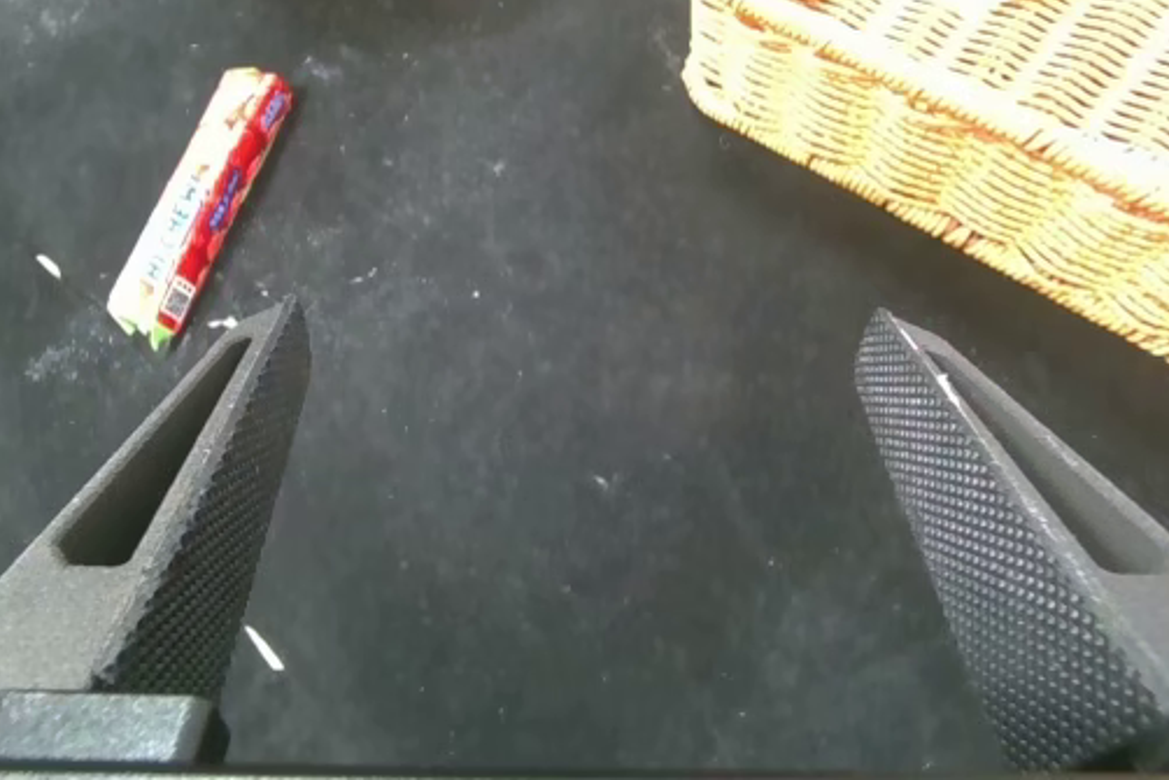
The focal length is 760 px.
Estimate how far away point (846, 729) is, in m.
0.223
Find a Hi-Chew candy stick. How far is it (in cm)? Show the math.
Position in the image: (161, 280)
Endpoints: (136, 331), (262, 73)
Span in pixels = √((262 − 136)² + (331 − 73)²) = 287 px
Real span ≈ 13.0 cm
Distance = focal length × real span ÷ span in pixels = 760 × 13.0 ÷ 287 = 34.4 cm
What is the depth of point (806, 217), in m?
0.281
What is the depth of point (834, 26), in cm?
22.7
